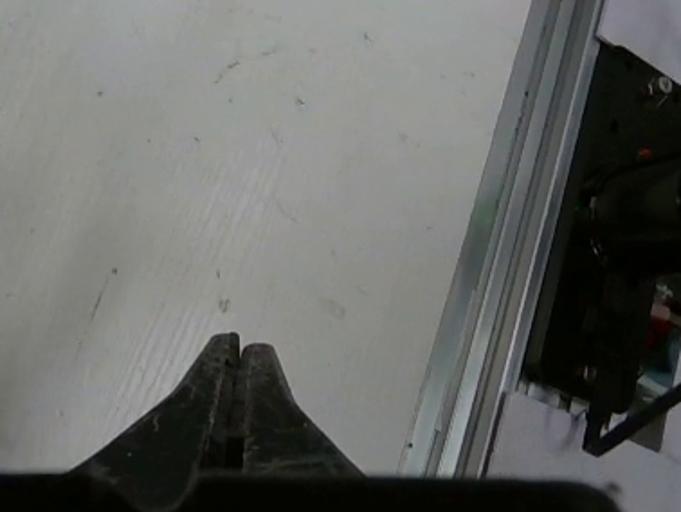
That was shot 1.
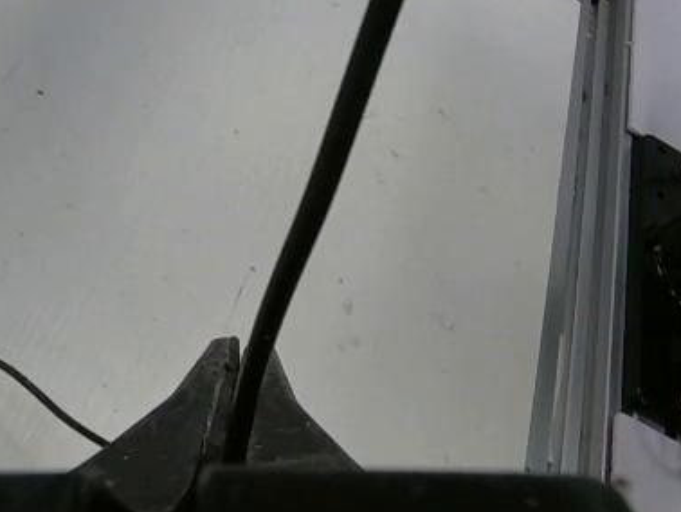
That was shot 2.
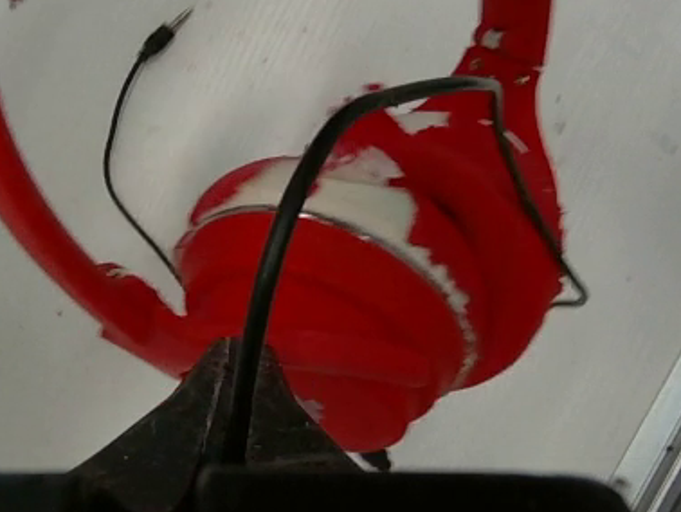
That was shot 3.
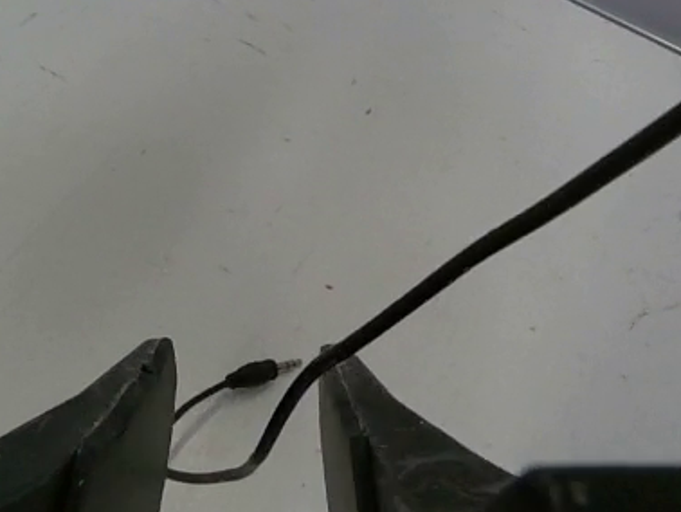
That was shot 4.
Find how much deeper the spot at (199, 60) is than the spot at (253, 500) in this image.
approx. 11.4 centimeters
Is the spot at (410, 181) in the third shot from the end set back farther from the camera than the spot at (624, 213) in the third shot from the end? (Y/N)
N
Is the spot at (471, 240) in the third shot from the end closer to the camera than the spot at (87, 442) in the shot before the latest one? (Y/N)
N
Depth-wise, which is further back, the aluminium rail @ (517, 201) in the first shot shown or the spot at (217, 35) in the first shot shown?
the aluminium rail @ (517, 201) in the first shot shown
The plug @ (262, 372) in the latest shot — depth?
approx. 26.0 centimeters
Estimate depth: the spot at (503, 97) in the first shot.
approx. 38.7 centimeters
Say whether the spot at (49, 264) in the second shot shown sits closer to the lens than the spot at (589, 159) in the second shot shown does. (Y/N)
Y
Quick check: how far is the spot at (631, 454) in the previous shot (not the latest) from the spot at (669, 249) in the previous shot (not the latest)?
approx. 10.3 centimeters
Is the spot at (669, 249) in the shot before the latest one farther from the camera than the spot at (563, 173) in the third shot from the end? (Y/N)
N
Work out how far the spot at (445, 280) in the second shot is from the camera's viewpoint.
approx. 36.6 centimeters
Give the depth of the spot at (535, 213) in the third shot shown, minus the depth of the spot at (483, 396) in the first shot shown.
-16.5 centimeters
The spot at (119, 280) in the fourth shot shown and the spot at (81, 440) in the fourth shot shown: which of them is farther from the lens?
the spot at (119, 280) in the fourth shot shown
